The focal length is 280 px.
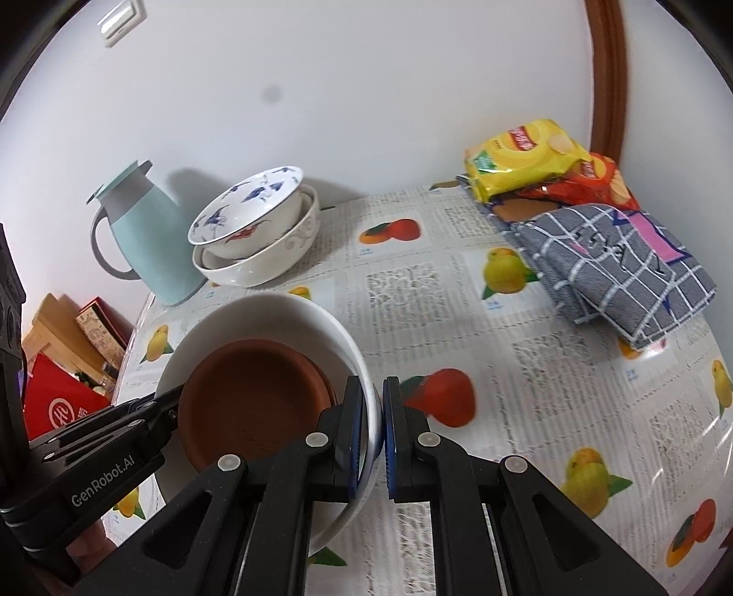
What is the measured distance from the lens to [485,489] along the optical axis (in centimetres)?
6.2

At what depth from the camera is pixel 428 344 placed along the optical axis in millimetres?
258

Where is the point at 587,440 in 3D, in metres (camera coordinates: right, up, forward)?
(0.179, -0.106, 0.166)

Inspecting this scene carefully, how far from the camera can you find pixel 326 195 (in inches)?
17.80

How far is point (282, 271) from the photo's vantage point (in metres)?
0.337

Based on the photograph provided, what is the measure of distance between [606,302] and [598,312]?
3.8cm

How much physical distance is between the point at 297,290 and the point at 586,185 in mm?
425

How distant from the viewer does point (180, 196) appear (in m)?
0.390

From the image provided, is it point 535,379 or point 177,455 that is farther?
point 535,379

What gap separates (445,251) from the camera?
0.328 m

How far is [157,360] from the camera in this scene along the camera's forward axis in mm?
322

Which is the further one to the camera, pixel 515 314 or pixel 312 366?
pixel 515 314

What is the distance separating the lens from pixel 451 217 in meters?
0.370

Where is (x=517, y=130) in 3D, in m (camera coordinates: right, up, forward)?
(0.210, 0.263, 0.306)

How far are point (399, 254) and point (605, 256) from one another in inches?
9.95

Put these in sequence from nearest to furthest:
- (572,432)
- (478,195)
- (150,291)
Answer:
(572,432)
(478,195)
(150,291)

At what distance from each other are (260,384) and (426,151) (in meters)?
0.443
